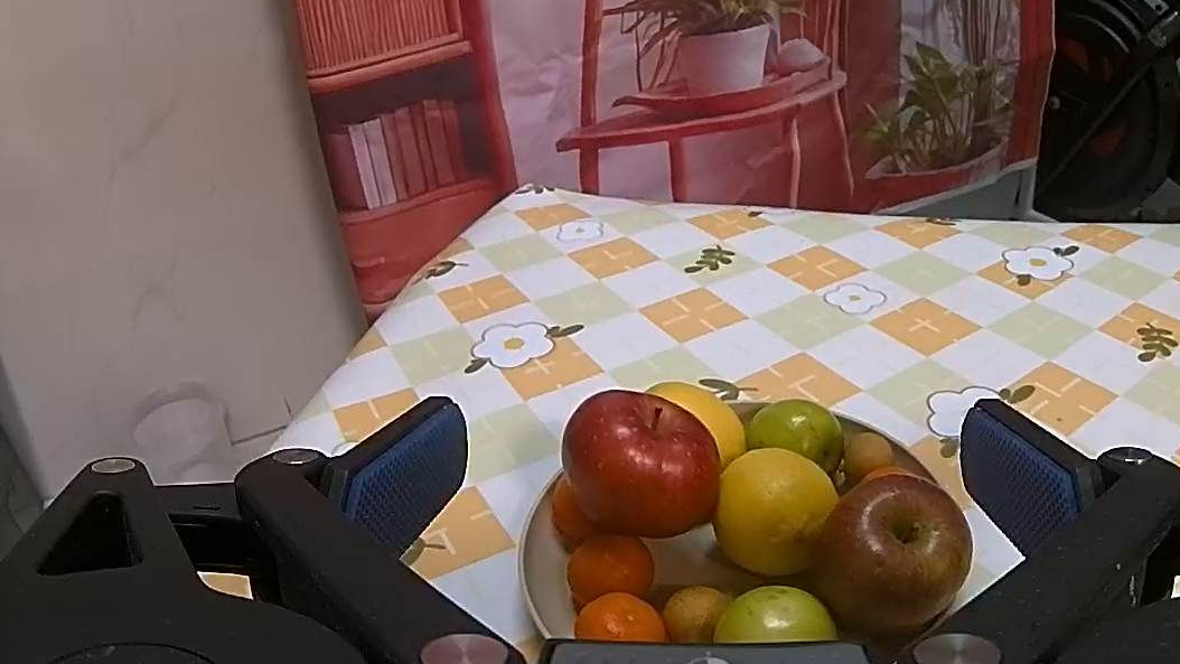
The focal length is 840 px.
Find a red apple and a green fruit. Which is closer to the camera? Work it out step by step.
Red apple: at (643, 468), depth ≈ 32.4 cm
Green fruit: at (804, 427), depth ≈ 39.3 cm
Comparison: 32.4 < 39.3
Closer: red apple
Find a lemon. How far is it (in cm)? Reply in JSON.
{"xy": [779, 498], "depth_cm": 33.0}
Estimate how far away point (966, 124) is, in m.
1.409
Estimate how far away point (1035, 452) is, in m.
0.111
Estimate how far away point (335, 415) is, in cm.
47.2
